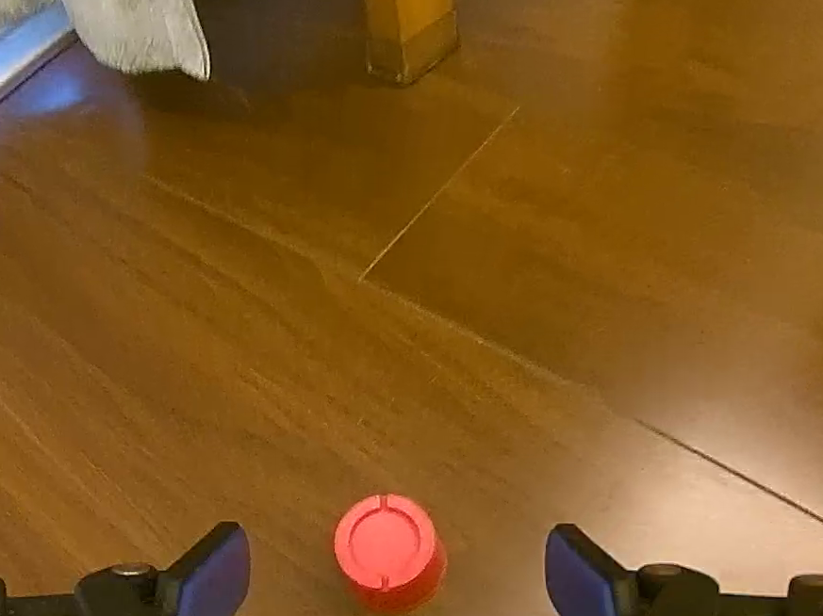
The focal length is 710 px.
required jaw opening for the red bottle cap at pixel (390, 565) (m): 0.033
